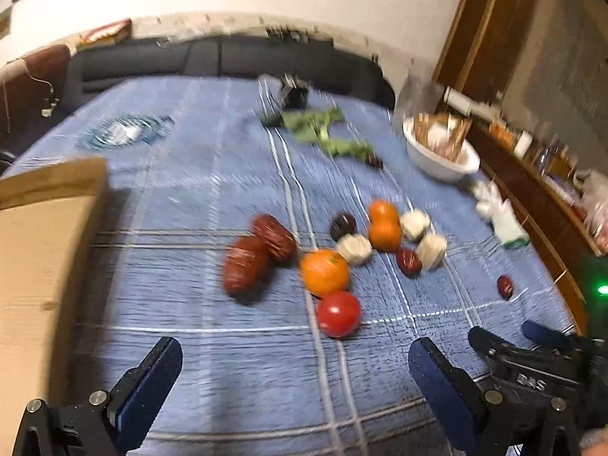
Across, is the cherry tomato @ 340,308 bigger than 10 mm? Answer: Yes.
